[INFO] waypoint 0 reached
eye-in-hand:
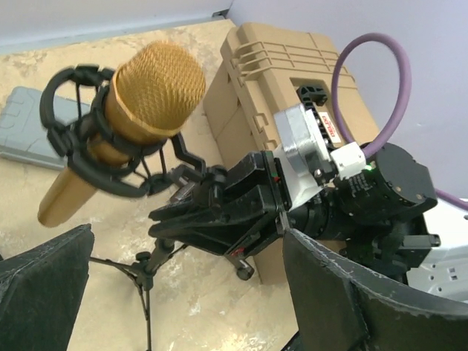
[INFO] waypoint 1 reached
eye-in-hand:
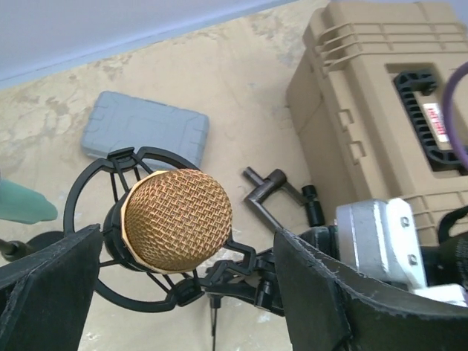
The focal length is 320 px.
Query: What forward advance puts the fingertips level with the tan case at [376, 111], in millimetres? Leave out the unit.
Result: 247
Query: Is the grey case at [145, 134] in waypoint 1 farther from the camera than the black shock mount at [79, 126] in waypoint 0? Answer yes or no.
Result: Yes
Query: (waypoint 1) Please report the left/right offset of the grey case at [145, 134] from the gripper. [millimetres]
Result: 89 to the left
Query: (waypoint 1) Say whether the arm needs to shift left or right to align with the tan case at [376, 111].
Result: right
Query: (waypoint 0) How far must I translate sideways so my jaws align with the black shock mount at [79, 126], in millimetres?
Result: 64 to the left
